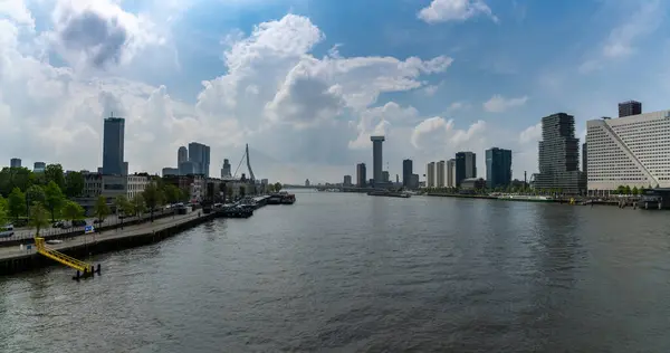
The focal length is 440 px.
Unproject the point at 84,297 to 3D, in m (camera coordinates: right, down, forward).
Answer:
(-13.96, 6.75, 24.47)

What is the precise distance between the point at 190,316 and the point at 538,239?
40813 mm

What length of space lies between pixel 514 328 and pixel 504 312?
2288 millimetres

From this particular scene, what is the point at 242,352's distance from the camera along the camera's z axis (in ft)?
57.0

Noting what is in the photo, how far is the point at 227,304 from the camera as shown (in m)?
23.6

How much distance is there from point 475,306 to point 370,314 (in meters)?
5.72

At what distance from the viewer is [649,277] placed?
97.2ft

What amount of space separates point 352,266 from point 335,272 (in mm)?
2365

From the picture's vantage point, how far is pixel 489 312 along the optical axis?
22.1 metres

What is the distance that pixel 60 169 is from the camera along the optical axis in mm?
78250

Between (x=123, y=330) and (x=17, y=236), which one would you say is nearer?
(x=123, y=330)

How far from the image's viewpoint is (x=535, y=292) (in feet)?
85.6

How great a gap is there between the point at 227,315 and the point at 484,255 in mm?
24867

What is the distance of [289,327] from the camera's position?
20062mm

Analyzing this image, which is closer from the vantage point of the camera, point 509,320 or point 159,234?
point 509,320

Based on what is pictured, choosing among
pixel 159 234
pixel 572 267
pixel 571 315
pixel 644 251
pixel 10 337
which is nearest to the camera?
pixel 10 337

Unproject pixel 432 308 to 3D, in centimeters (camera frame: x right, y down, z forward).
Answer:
(501, 679, 2255)

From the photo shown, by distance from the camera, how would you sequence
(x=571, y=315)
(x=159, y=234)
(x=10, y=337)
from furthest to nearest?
(x=159, y=234) → (x=571, y=315) → (x=10, y=337)

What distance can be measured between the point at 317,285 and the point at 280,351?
10305 mm

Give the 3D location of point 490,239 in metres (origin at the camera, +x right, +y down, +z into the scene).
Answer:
(17.44, 7.06, 49.19)

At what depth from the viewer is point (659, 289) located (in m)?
26.6

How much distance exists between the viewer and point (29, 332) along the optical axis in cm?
1912

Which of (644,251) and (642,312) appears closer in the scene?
(642,312)
